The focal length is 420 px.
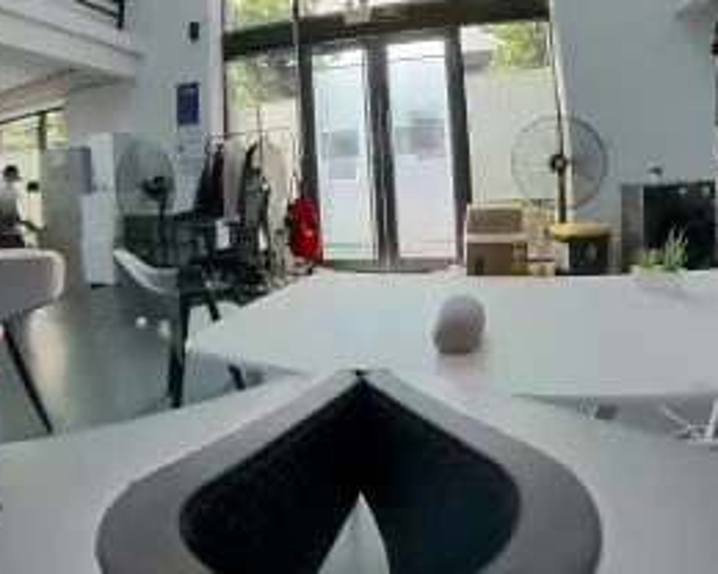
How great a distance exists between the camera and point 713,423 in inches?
36.06

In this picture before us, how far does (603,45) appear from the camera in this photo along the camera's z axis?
118.59 inches

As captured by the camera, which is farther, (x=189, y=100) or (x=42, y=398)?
(x=189, y=100)

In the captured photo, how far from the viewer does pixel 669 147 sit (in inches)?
122.55

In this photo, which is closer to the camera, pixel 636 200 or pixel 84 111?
pixel 636 200

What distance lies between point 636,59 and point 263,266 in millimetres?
3837

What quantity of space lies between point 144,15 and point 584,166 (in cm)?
506.2

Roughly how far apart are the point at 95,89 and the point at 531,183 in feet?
16.884

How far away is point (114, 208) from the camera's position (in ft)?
13.620

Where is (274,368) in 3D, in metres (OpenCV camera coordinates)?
(-0.136, 0.135, 0.697)

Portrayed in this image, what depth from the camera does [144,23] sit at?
388.6cm

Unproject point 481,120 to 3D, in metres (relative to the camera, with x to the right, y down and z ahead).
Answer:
(1.205, -1.574, 3.698)

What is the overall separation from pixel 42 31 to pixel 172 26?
1475mm

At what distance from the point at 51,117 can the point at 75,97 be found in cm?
74.8

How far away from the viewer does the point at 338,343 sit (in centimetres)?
77.2

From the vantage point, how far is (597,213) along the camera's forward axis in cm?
343.9

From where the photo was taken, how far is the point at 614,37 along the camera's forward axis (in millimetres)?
2959

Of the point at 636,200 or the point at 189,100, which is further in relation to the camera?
the point at 189,100

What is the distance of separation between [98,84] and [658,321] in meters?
5.779

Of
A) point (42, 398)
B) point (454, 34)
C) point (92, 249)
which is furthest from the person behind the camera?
point (92, 249)

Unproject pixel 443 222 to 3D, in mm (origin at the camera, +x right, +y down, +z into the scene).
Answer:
(837, -622, 4070)

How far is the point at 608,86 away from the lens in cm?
311.1

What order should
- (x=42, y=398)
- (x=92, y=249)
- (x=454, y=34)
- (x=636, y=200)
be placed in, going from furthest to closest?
(x=92, y=249) → (x=454, y=34) → (x=636, y=200) → (x=42, y=398)
